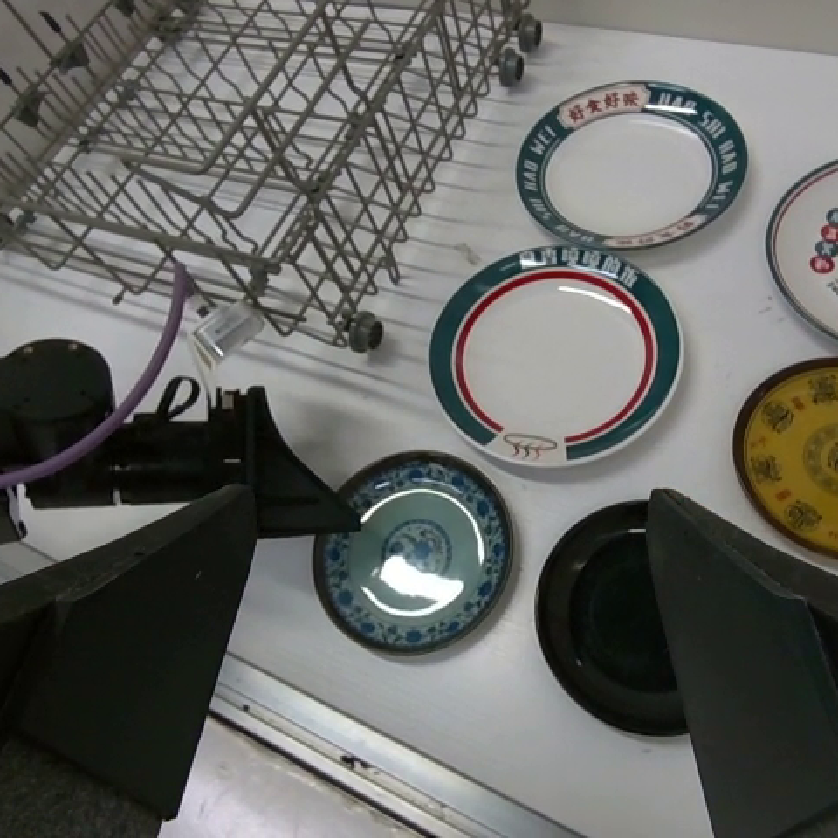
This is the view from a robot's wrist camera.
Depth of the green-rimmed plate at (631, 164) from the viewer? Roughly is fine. It's about 24in away.
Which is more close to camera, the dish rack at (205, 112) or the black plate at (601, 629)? The black plate is nearer the lens.
